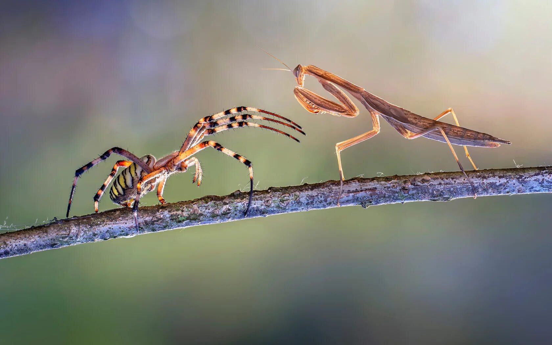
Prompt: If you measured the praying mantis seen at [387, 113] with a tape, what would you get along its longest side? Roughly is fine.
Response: Approximately 5 cm

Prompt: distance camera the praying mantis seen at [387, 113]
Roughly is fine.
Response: Approximately 7 cm

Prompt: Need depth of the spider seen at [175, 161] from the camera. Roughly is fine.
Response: Approximately 7 cm

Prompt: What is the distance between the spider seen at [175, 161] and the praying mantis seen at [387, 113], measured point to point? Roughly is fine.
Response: Approximately 4 cm

